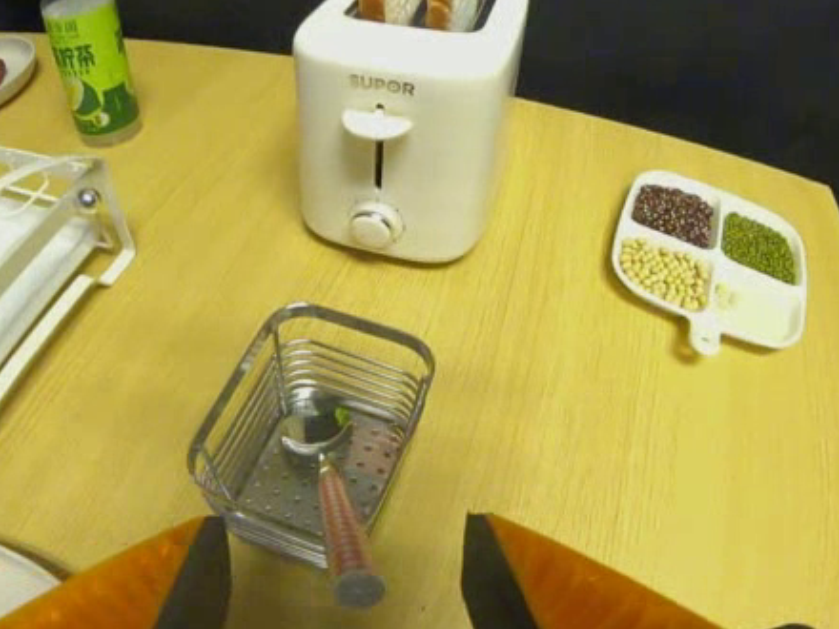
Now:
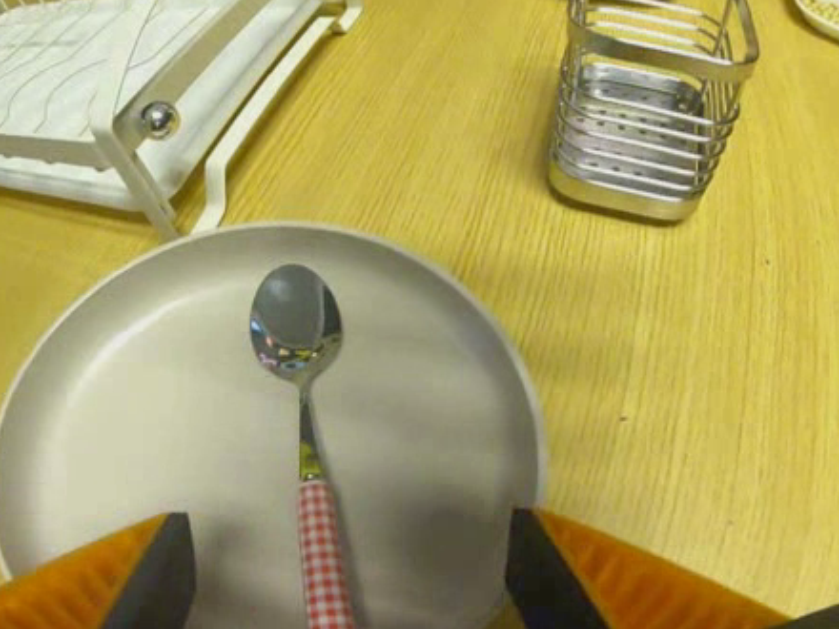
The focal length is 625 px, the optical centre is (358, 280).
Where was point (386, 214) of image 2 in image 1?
[81, 523]
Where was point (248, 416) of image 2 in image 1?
out of view
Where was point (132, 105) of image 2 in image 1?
out of view
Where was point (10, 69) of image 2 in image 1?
out of view
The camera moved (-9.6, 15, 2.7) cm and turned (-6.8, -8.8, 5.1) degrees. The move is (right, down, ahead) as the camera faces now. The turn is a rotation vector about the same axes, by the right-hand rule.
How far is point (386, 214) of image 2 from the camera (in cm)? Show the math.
Same point in image 1: (81, 523)
Lens distortion: too large to triangulate
Depth by eye ≈ 27.6 cm
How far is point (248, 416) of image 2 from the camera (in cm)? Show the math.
Same point in image 1: out of view, so can't triangulate
Depth by eye ≈ 22.0 cm
